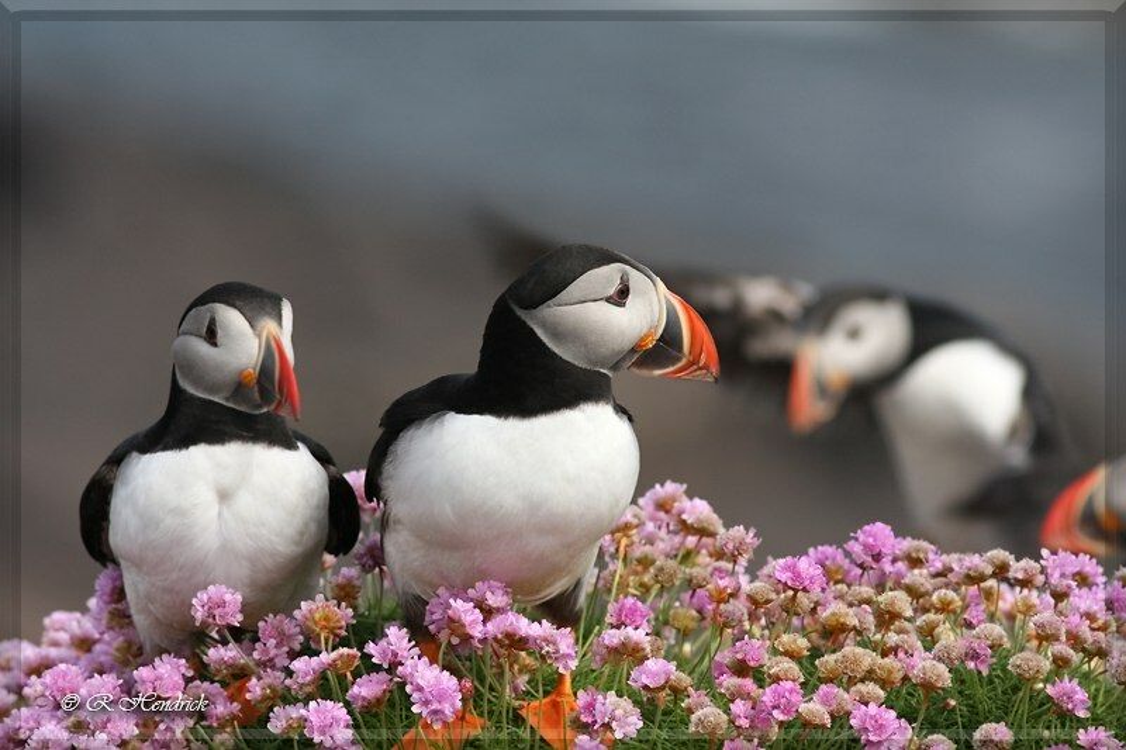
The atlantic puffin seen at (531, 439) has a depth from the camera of 78 centimetres.
